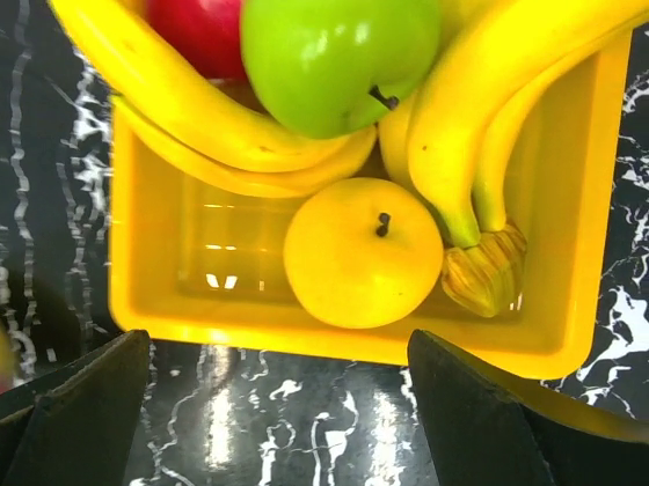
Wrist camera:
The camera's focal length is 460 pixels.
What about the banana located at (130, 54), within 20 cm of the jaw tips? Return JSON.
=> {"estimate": true}
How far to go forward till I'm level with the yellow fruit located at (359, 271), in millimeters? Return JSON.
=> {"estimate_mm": 60}
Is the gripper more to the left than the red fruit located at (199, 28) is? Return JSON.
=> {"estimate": false}
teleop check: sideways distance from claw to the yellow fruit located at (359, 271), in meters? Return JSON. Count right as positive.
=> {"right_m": 0.038}
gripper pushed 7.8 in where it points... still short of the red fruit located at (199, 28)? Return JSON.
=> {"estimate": false}
